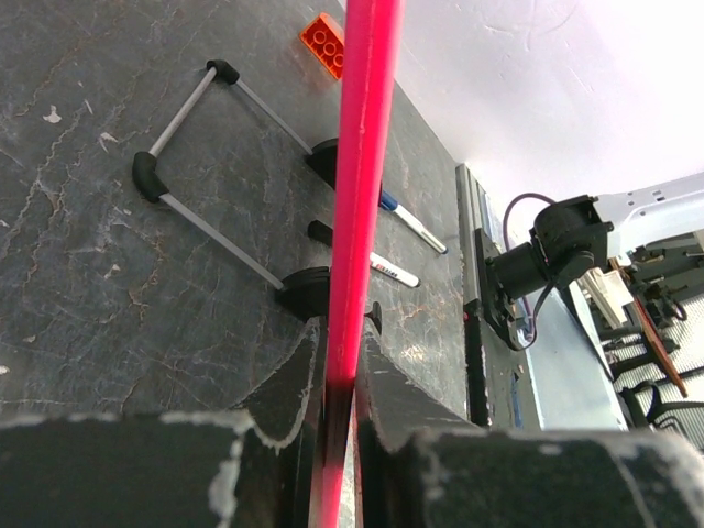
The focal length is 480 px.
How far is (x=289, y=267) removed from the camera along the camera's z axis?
0.298m

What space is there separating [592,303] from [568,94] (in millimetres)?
940

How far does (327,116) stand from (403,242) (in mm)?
142

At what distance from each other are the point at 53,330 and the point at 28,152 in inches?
3.04

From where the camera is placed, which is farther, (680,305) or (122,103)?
(680,305)

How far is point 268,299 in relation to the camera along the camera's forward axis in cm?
26.8

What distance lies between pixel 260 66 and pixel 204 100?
0.346 feet

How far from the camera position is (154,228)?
22.5 cm

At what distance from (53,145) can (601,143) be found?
33.56 inches

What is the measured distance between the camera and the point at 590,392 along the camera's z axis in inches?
32.25

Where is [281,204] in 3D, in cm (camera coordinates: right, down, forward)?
(-4.8, -4.1, 32.3)

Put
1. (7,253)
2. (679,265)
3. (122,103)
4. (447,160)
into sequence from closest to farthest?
(7,253)
(122,103)
(447,160)
(679,265)

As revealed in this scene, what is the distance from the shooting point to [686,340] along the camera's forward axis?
371.8 cm

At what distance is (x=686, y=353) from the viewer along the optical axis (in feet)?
12.039

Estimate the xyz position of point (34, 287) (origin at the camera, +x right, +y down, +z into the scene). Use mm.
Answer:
(-114, 8, 168)

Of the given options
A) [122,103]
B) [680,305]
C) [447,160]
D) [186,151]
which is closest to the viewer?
[122,103]

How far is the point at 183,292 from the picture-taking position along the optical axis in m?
0.221

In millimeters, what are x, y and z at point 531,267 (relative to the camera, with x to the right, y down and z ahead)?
(224, 5, 595)

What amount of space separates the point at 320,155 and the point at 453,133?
0.523 metres

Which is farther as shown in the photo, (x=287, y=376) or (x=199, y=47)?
(x=199, y=47)

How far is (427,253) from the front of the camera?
19.92 inches

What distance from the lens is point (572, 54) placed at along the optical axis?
2.429 feet

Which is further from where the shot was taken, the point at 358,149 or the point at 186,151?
the point at 186,151
